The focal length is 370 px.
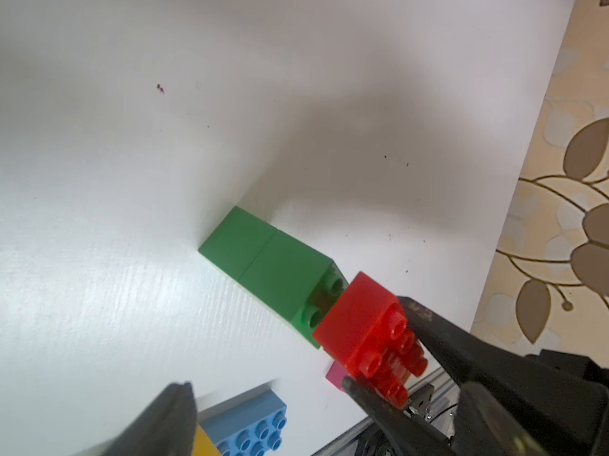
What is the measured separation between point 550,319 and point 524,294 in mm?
55

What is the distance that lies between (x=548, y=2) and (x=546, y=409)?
1.776ft

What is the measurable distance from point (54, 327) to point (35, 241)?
38 millimetres

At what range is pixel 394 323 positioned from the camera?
0.157m

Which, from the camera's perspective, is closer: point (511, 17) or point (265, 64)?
point (265, 64)

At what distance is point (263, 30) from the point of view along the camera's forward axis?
0.185 meters

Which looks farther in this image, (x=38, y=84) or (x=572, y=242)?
(x=572, y=242)

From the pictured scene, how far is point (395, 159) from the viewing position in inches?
12.30

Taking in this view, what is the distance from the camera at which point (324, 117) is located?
0.236 meters

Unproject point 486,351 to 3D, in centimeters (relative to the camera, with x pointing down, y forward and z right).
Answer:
(5.3, 16.7, 8.4)

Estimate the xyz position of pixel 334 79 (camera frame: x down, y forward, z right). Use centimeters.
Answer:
(-9.1, 23.1, 2.0)

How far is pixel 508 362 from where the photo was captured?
16.4cm

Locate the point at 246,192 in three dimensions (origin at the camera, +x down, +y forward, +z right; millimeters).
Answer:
(-20, 212, -32)

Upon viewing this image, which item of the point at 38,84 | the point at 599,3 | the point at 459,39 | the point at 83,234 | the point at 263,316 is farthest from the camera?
the point at 599,3

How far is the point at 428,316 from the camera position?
17.0 cm

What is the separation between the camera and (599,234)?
1.961 feet

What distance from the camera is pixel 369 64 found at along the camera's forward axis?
24.9 centimetres

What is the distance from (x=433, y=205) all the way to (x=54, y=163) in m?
0.349

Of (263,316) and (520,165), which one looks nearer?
(263,316)

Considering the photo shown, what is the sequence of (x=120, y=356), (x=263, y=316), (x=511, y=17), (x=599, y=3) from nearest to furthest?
(x=120, y=356), (x=263, y=316), (x=511, y=17), (x=599, y=3)

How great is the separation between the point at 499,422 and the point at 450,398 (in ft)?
2.263

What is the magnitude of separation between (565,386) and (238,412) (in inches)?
7.80

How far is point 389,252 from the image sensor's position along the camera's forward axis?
356 mm
